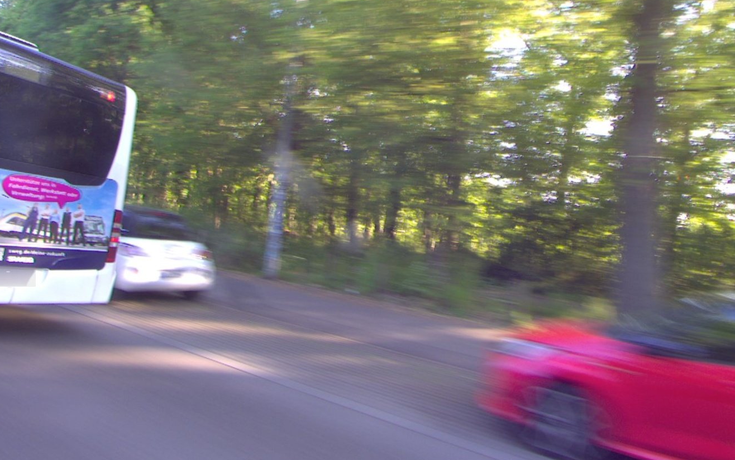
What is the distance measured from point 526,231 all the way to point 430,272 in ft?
34.5

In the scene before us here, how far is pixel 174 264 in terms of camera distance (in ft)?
29.6

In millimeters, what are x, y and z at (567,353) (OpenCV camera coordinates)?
(1617, 960, 4300)

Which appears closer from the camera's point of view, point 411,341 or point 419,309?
point 411,341

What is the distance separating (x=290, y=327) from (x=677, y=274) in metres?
13.9

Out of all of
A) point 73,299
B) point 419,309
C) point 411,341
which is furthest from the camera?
point 419,309

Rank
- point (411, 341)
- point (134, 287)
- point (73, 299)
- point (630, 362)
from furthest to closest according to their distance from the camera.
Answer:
point (411, 341) → point (134, 287) → point (73, 299) → point (630, 362)

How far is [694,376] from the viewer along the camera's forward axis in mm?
3753

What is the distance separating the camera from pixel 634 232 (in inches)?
340

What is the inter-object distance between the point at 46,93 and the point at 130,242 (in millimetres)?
1598

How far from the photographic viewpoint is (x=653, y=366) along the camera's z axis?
154 inches

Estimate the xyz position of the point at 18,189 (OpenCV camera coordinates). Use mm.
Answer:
(-3059, -335, 5188)

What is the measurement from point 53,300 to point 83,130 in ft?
5.15

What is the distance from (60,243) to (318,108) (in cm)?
768

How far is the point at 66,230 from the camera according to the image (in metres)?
5.51

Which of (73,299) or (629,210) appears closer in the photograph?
(73,299)

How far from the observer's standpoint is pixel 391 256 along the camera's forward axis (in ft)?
40.2

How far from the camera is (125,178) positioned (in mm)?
5956

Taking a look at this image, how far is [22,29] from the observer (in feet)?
17.9

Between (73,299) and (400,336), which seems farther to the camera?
(400,336)

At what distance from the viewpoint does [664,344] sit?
386 cm

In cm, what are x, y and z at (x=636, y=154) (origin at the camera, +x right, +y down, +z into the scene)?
(417, -112, 821)

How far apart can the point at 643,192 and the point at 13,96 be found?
27.1 feet
